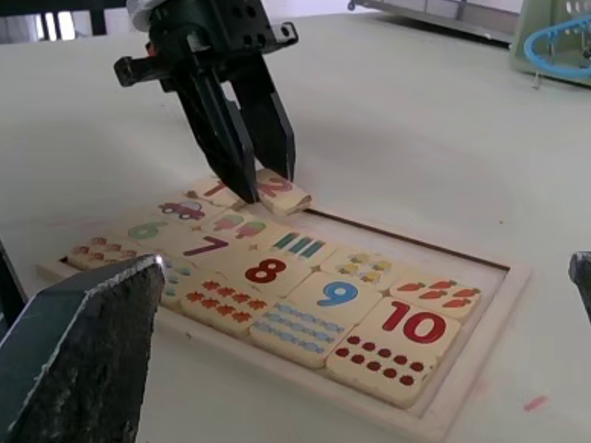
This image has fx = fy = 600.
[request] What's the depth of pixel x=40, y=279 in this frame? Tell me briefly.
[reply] Roughly 27.4 centimetres from the viewpoint.
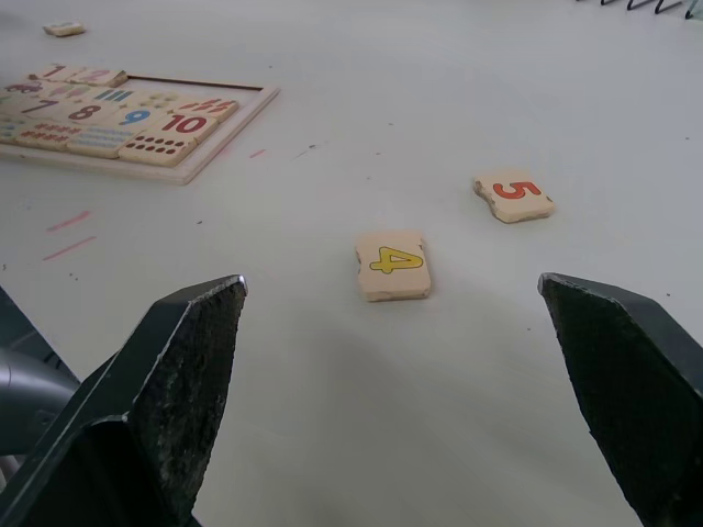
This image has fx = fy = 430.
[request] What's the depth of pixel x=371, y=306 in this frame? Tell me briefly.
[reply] Roughly 16.0 centimetres from the viewpoint.
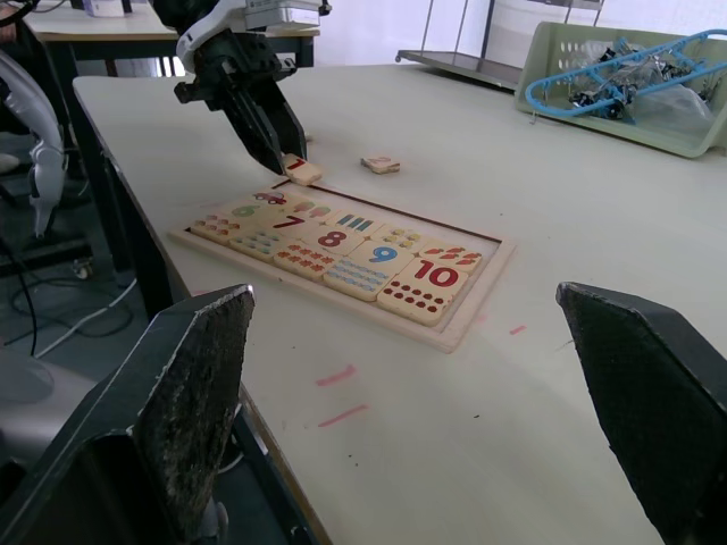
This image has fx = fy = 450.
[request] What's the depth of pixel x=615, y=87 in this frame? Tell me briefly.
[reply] Roughly 56.4 centimetres from the viewpoint.
